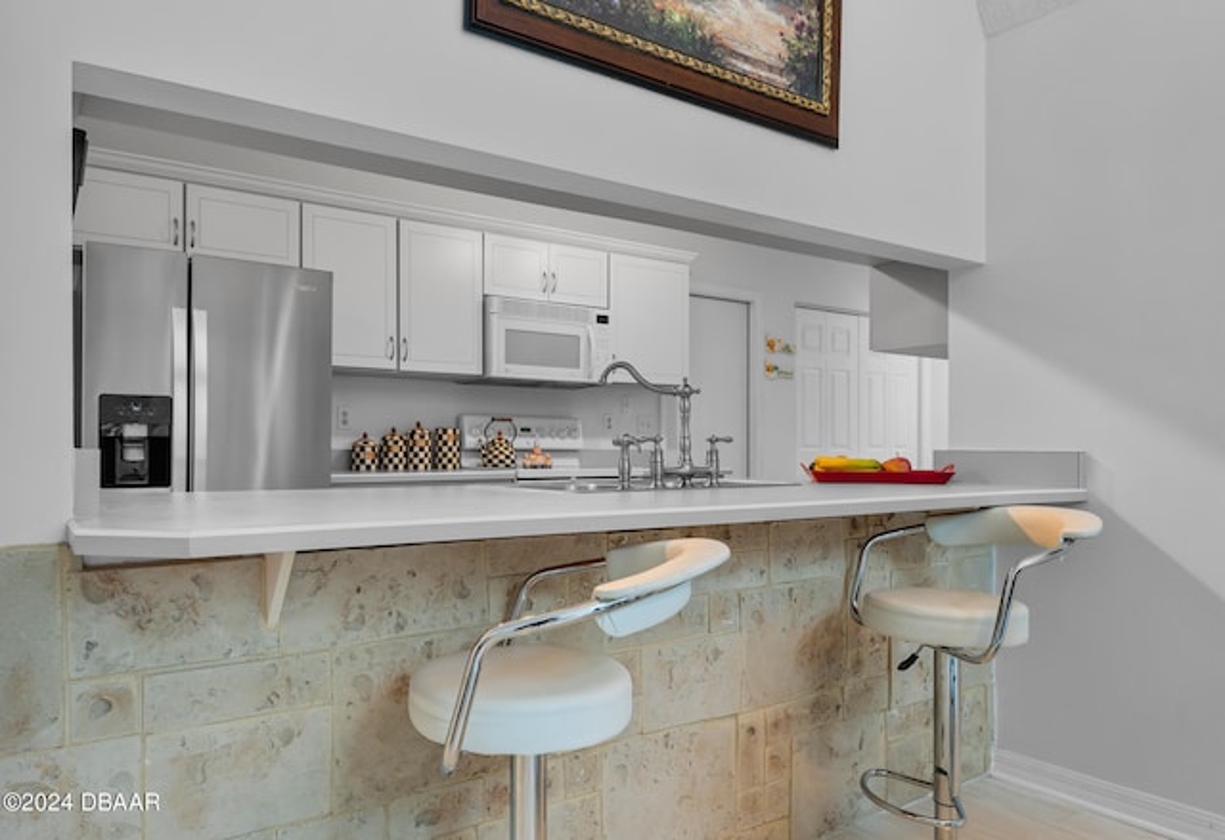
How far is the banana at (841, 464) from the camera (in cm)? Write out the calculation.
Edge pixels: (810, 463), (881, 464)
Actual size ≈ 23.2 cm
Size in the image = √((881 − 810)² + (464 − 463)²) = 71 px
Focal length ≈ 840 px
Depth = focal length × actual size ÷ size in the image = 840 × 23.2 ÷ 71 = 274.5 cm
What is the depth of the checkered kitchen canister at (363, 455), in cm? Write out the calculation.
Edge pixels: (365, 432), (365, 473)
Actual size ≈ 20.4 cm
Size in the image = 473 − 432 = 41 px
Depth = focal length × actual size ÷ size in the image = 840 × 20.4 ÷ 41 = 418.0 cm
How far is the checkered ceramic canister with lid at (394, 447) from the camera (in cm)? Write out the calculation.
Edge pixels: (393, 427), (393, 472)
Actual size ≈ 22.8 cm
Size in the image = 472 − 427 = 45 px
Depth = focal length × actual size ÷ size in the image = 840 × 22.8 ÷ 45 = 425.6 cm
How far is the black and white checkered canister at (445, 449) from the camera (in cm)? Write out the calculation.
Edge pixels: (447, 427), (447, 471)
Actual size ≈ 23.3 cm
Size in the image = 471 − 427 = 44 px
Depth = focal length × actual size ÷ size in the image = 840 × 23.3 ÷ 44 = 444.8 cm
